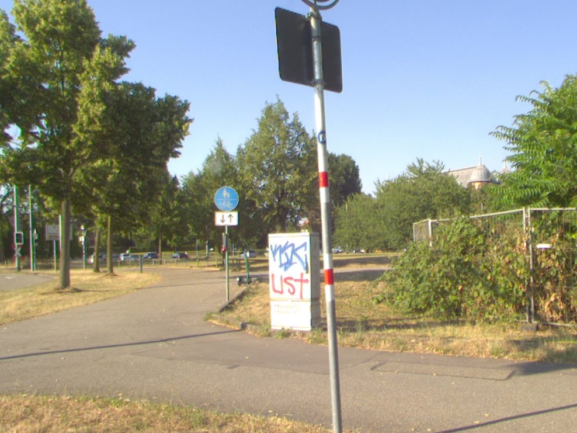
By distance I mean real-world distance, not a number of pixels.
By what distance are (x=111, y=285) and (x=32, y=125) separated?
752 cm

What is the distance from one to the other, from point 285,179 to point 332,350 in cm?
2294

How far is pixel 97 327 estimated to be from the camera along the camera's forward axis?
11134mm

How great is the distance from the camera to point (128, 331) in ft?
34.5

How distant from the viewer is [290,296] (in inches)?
348

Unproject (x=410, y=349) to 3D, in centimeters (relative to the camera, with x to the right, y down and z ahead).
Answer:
(160, 167, 730)

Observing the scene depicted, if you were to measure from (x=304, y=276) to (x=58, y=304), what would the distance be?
10.1m

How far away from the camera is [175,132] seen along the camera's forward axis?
1880cm

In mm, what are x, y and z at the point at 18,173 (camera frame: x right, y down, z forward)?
(-7926, -1178, 17964)

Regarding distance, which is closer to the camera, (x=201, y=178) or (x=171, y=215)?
(x=201, y=178)

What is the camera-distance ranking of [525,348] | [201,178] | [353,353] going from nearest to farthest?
[525,348]
[353,353]
[201,178]

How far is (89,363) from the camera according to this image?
7.58 metres

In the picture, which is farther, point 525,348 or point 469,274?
point 469,274

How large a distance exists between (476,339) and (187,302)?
30.2 feet

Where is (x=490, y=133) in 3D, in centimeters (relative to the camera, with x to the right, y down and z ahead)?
(424, -167, 1176)

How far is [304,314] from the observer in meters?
8.69

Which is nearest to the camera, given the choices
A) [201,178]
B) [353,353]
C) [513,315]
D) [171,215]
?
[353,353]

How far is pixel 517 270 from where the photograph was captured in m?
8.95

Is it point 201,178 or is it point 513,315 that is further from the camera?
point 201,178

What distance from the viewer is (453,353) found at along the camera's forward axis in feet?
22.7

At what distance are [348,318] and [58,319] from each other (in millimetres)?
6341

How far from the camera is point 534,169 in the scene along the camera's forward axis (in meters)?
10.2

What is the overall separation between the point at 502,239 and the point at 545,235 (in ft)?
2.39
